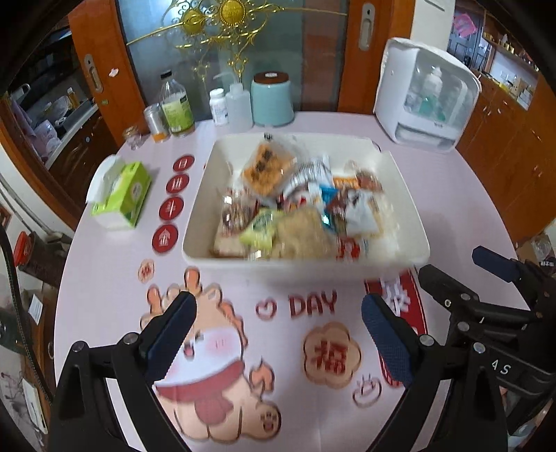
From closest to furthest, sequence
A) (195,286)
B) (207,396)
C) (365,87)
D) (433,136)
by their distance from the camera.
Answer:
(207,396) < (195,286) < (433,136) < (365,87)

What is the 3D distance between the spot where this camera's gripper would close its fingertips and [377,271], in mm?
183

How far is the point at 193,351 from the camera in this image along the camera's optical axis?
0.254 metres

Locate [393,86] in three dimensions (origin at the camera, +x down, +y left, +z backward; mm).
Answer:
(-375, -293, -379)

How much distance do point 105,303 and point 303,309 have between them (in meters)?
0.349

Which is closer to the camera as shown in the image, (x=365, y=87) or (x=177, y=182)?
(x=177, y=182)

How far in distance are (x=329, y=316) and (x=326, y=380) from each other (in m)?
0.092

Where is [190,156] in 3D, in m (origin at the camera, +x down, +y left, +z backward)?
(-0.191, 0.208, -0.465)

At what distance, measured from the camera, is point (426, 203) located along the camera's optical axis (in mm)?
379

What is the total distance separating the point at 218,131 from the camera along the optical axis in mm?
519

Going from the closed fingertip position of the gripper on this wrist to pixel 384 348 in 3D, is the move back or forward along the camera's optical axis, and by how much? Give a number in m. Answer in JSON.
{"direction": "back", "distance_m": 0.049}

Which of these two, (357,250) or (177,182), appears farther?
(177,182)

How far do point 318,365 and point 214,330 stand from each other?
151mm

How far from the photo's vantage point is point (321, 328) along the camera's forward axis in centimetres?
27.1

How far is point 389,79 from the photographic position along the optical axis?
38.9cm

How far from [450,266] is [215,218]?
17.43 inches

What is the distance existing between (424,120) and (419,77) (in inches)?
4.48

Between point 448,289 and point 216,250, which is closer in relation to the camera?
point 448,289

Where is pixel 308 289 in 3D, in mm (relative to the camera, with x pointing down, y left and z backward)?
(78, -46, -300)

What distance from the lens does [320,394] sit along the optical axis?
222 mm

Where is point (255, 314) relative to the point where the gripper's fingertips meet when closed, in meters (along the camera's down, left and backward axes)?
(0.075, 0.029, -0.153)

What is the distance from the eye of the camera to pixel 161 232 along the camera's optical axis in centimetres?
35.6

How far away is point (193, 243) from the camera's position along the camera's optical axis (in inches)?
10.39

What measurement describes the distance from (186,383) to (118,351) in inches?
9.64

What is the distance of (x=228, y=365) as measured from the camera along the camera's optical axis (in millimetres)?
246

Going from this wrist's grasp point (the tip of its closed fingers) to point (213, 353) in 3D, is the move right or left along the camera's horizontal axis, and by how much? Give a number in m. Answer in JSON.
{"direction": "left", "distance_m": 0.087}

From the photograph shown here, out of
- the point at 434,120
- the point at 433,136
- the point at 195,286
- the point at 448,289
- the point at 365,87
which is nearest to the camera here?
the point at 448,289
